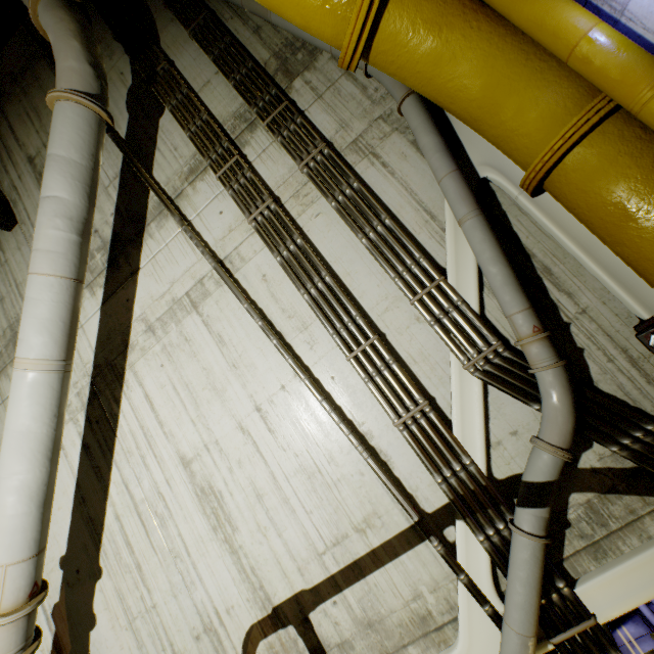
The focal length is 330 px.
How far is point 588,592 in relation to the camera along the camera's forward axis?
2.80 metres

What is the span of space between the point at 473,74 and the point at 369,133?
1.46 m

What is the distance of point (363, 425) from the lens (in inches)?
142

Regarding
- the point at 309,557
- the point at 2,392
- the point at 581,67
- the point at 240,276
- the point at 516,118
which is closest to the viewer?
the point at 581,67

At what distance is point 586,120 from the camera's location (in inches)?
92.7

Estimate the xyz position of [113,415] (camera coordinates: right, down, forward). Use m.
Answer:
(-3.03, 1.26, 4.66)

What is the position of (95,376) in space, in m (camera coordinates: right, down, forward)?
(-3.42, 0.73, 4.83)

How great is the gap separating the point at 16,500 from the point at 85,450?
4.56 feet

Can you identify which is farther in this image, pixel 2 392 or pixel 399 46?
pixel 2 392

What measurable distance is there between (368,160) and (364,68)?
948 millimetres

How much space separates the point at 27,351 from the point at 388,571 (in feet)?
14.6

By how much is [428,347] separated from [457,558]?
2024mm

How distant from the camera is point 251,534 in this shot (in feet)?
12.7

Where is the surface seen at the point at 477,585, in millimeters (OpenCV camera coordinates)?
(1404, 2404, 3047)

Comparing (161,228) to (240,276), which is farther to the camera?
(161,228)

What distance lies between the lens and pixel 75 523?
467cm

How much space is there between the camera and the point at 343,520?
356 cm

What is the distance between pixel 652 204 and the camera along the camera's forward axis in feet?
7.57

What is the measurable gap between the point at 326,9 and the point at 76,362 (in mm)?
5439

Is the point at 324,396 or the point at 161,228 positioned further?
the point at 161,228

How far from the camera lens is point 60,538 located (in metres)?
4.72

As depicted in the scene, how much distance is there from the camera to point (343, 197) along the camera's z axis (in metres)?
3.79

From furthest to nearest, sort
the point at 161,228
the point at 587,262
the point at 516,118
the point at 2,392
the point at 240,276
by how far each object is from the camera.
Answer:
the point at 2,392 > the point at 161,228 > the point at 240,276 > the point at 587,262 > the point at 516,118
